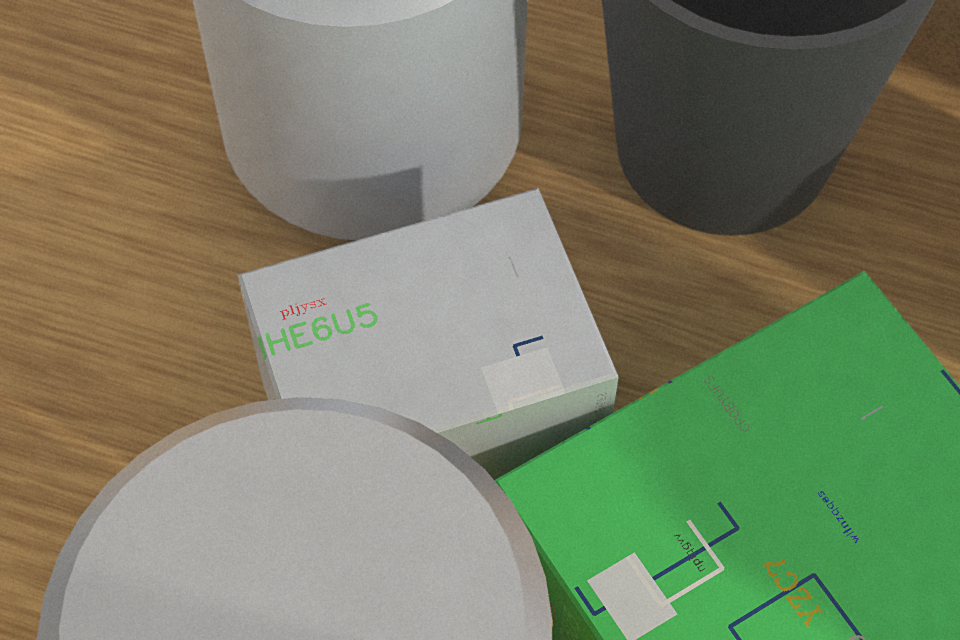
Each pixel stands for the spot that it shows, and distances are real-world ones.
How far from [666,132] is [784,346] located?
5.5cm

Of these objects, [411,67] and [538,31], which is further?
[538,31]

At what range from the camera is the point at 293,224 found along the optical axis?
0.411 meters

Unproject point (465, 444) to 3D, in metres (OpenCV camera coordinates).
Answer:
(-0.003, 0.024, 0.342)

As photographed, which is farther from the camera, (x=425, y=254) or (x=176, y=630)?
(x=425, y=254)

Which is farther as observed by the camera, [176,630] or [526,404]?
[526,404]

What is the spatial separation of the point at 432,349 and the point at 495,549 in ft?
0.295

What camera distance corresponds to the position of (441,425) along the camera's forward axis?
1.092 ft

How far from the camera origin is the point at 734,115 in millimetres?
356

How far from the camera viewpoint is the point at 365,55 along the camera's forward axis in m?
0.341

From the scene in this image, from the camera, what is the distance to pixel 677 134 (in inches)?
14.68

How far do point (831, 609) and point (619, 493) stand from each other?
0.147 ft

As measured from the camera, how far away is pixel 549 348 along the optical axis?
1.118ft

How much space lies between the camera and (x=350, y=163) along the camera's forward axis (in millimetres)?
374

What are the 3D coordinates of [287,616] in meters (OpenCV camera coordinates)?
(-0.027, 0.042, 0.251)

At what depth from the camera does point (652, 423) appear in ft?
1.132

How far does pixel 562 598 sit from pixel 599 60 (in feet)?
0.505
